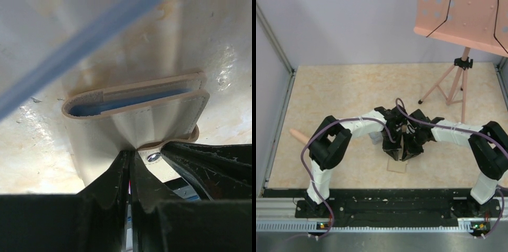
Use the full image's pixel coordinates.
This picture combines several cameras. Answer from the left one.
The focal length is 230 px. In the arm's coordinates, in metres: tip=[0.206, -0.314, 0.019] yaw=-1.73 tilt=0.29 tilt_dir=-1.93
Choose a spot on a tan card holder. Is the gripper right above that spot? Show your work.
Tan card holder: at (138, 113)
Where the gripper would land: (122, 139)
Offset right in the image ≈ 0.005 m
Offset up in the image ≈ 0.046 m
Image right, in the arm's axes = (cos(yaw), sin(yaw)) = (cos(-1.73), sin(-1.73)) = (-0.159, -0.987)
Image up, in the arm's axes = (-sin(yaw), cos(yaw)) = (0.987, -0.159)
Move = offset right × image right + offset up × image up = 0.005 × (-0.159, -0.987) + 0.046 × (0.987, -0.159) = (0.045, -0.012) m
New position = tip + move = (0.206, -0.314) + (0.045, -0.012) = (0.251, -0.326) m
Distance to move = √(0.045² + (-0.012)²) = 0.047 m
Lined up (within 0.02 m)? 0.047 ≥ 0.02, so no
